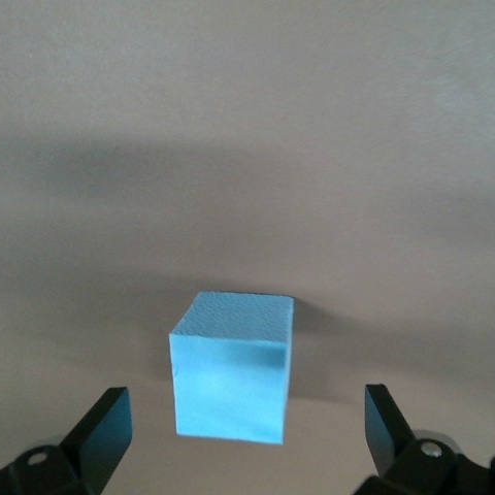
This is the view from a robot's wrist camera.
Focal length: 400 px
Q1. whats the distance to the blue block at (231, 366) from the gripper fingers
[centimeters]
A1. About 2.8 centimeters.

